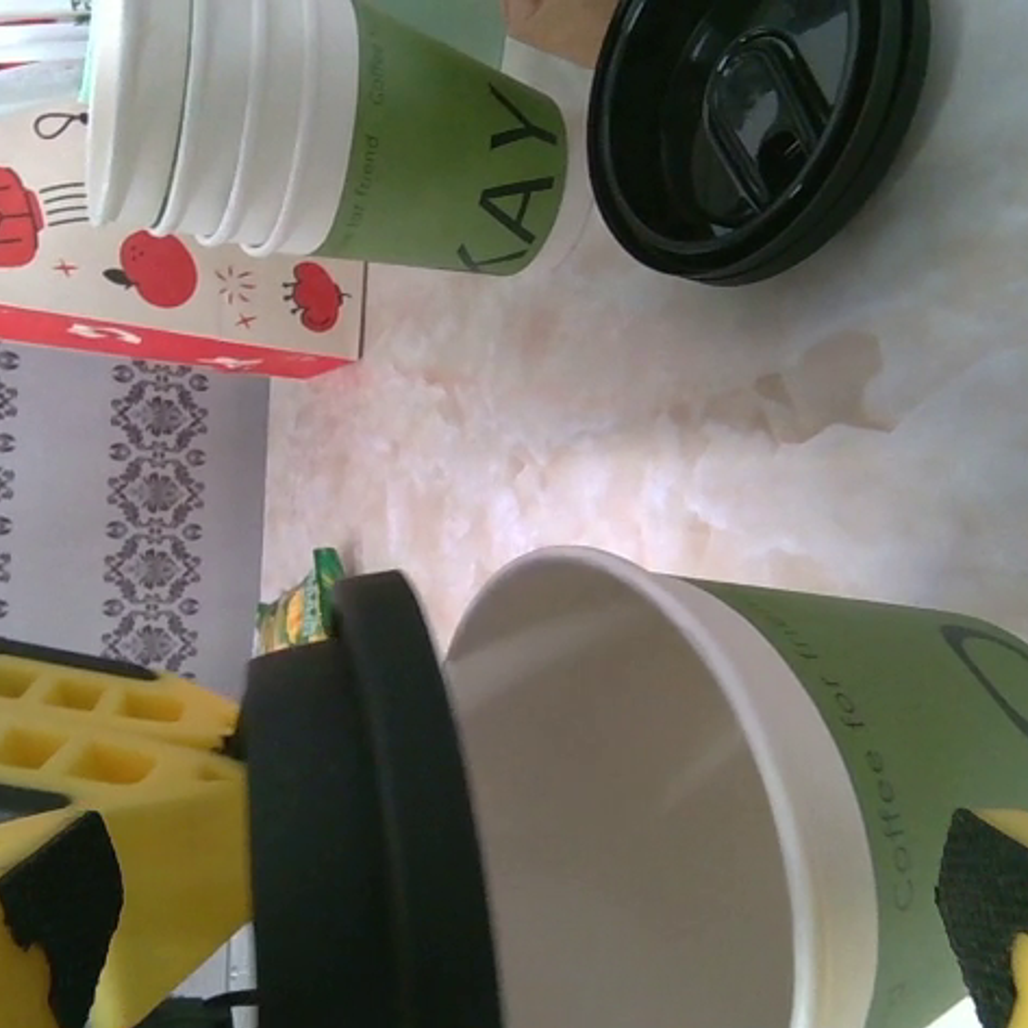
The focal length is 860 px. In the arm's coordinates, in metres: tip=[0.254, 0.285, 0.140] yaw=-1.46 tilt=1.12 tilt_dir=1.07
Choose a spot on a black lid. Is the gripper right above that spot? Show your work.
Black lid: pixel (750, 120)
Going straight down, the gripper lands at: (532, 853)
Error right in the image: about -0.064 m, ignoring height (the point only appears right of the landing spot because of the viewpoint)
Error up in the image: about 0.150 m
Image right, in the arm's axes = (cos(yaw), sin(yaw)) = (cos(-1.46), sin(-1.46)) = (0.111, -0.994)
Image up, in the arm's axes = (-sin(yaw), cos(yaw)) = (0.994, 0.111)
Move = error right * image right + error up * image up = -0.064 * (0.111, -0.994) + 0.150 * (0.994, 0.111) = (0.142, 0.080) m
Target = tip + move = (0.254, 0.285) + (0.142, 0.080) = (0.396, 0.365) m
Length of the move = sqrt(0.142^2 + 0.080^2) = 0.163 m
Lined up (within 0.02 m)? 0.163 >= 0.02, so no
